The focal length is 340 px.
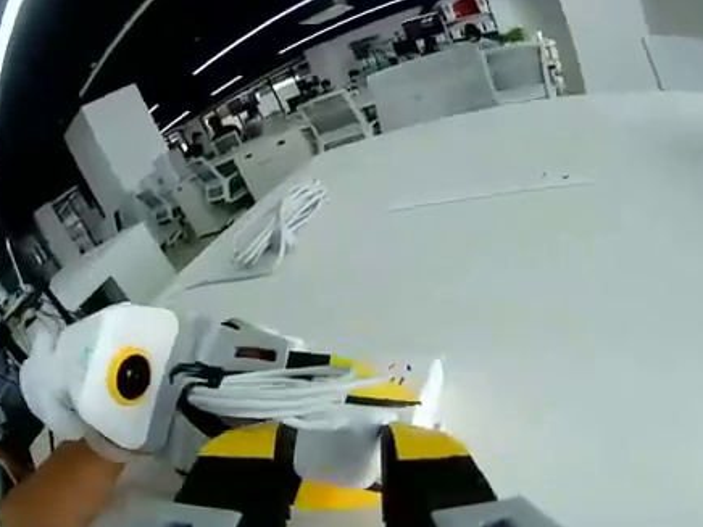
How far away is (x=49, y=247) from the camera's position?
3.924 meters

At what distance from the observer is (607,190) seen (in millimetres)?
318

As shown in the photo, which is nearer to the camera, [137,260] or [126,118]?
[137,260]

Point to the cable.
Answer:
[265, 398]

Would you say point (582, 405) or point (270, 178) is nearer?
point (582, 405)

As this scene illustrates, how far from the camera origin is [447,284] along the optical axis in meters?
0.303

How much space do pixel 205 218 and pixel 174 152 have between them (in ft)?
3.616

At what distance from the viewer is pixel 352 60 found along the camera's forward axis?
460.9 cm

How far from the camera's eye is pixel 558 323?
214 mm

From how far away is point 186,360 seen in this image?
170mm

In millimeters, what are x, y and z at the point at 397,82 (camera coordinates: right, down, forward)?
(176, -671, 1135)

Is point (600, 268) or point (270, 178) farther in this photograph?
point (270, 178)

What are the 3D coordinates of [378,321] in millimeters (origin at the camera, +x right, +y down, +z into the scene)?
(24, 51, 299)

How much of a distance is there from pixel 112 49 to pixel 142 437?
439.1 centimetres

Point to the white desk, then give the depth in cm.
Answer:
[595, 298], 21.4 cm

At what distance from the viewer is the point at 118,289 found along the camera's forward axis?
171.8 cm

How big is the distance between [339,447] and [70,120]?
5.617 meters

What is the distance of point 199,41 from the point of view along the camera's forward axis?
3.707 m

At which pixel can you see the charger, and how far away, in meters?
[334, 456], 0.148 meters

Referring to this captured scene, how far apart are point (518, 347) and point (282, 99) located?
17.449ft
